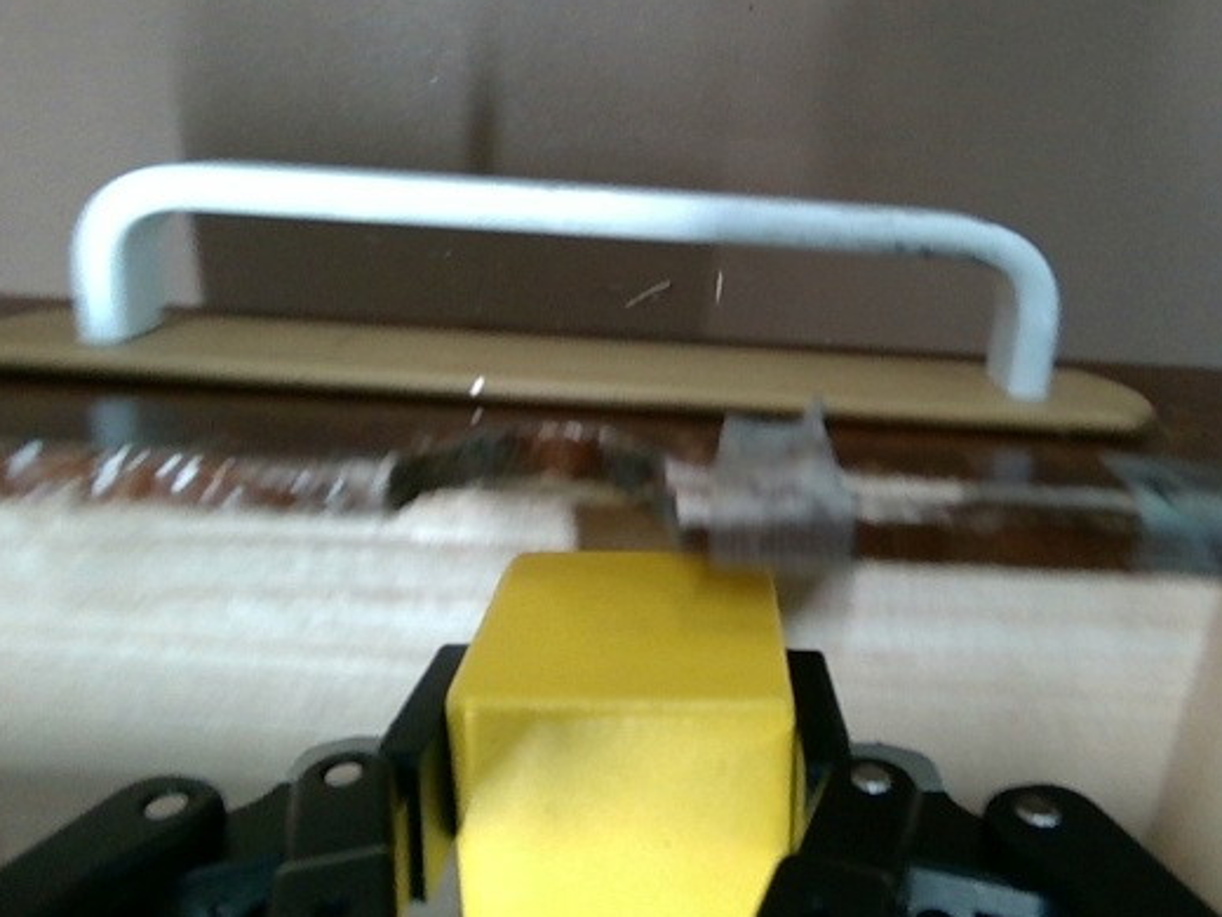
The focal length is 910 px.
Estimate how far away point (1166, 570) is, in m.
0.13
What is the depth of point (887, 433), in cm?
14.9
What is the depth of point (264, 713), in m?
0.22
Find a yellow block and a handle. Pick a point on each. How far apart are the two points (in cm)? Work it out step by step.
Yellow block: pixel (623, 751), depth ≈ 13.7 cm
Handle: pixel (565, 210), depth ≈ 15.4 cm
Difference in the image plane ≈ 8.5 cm
Depth difference = 15.4 − 13.7 = 1.7 cm
Straight-line distance = √(difference in the image plane² + depth difference²) = √(8.5² + 1.7²) = 8.7 cm
